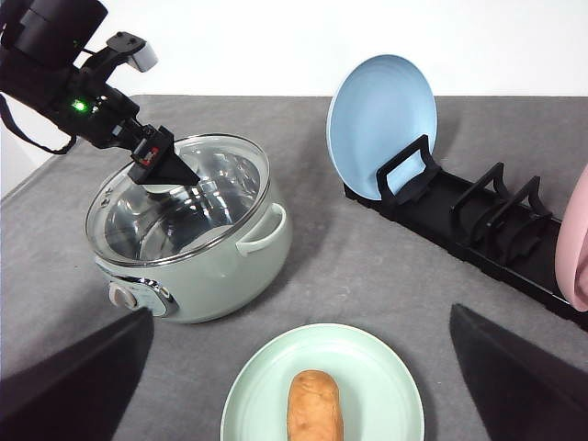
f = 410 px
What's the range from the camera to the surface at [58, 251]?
715 millimeters.
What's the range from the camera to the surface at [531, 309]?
468 millimeters.
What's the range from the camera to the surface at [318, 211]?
653 millimeters.
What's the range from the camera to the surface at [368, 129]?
604 millimeters.
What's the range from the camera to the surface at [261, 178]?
519 millimeters.
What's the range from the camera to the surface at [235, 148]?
585 millimeters.
